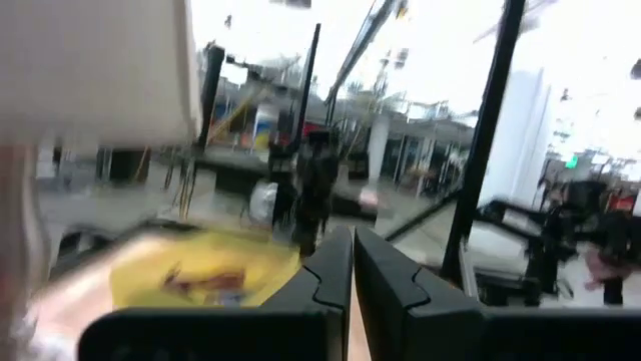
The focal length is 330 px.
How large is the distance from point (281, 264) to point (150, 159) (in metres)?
3.345

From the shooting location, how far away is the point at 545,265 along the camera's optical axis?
2.569 ft

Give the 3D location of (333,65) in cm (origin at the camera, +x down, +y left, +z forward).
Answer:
(-120.7, -10.0, 332.4)

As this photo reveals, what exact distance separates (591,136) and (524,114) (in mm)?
715

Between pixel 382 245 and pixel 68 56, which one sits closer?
pixel 382 245

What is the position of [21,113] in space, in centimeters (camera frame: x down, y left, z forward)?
(-3.6, 15.6, 16.6)

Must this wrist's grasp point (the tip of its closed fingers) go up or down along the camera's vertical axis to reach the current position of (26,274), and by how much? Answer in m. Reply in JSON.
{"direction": "down", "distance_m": 0.052}

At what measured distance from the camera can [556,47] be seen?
10.699 feet

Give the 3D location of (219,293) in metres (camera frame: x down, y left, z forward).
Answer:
(0.140, 0.132, 0.411)

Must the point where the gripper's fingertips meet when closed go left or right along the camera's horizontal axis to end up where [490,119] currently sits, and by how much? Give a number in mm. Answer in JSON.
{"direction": "right", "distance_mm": 359}

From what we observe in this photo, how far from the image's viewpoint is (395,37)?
3.509 m

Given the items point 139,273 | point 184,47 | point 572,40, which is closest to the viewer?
point 184,47

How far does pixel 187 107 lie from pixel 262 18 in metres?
3.473

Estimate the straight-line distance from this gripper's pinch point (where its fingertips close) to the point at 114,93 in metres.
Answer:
0.178

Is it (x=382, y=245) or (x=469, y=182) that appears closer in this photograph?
(x=382, y=245)

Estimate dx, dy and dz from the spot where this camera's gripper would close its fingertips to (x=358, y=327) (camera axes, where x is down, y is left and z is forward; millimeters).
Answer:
(158, -33, 290)

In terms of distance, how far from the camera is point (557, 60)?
3274mm

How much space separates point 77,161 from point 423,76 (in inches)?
146.12

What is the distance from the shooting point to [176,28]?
0.716 feet

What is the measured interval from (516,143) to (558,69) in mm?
836

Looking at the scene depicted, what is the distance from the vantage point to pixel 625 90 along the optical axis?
3.221 m

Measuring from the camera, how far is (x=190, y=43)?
0.226m

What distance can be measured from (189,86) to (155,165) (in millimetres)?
3576

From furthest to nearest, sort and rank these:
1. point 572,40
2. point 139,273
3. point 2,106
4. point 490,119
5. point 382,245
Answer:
point 572,40
point 490,119
point 139,273
point 2,106
point 382,245

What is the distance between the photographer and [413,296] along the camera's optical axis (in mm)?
62

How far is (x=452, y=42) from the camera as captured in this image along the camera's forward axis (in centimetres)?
348.8
